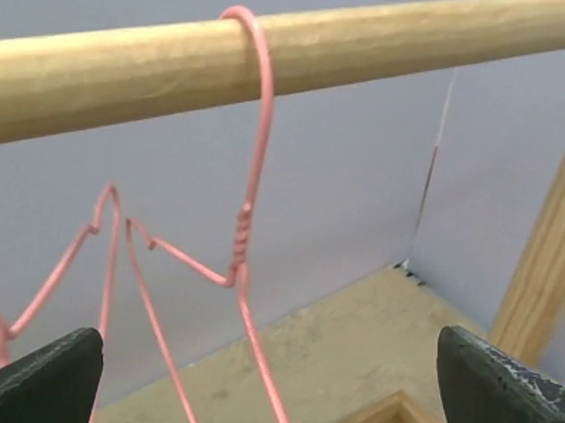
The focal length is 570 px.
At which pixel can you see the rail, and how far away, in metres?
[329,49], 0.203 metres

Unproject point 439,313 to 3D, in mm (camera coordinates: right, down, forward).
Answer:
(258, 167, 907)

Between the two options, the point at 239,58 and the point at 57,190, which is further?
the point at 57,190

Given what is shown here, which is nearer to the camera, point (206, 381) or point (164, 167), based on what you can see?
point (164, 167)

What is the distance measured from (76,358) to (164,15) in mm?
465

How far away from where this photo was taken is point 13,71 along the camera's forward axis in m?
0.155

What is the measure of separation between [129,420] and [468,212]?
1.950ft

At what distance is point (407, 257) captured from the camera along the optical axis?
1.038m

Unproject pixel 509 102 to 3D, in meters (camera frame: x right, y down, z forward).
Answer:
(0.321, -0.154, 0.794)

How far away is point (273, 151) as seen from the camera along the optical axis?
0.705 m

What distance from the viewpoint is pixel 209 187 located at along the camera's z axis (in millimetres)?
671

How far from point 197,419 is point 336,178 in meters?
0.377

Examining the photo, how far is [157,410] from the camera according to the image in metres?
0.721

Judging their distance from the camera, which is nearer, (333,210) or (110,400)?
(110,400)

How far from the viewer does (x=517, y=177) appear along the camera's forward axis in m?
0.813

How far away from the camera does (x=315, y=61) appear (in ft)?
0.660

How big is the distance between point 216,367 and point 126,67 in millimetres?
674

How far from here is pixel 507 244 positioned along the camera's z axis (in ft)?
2.808
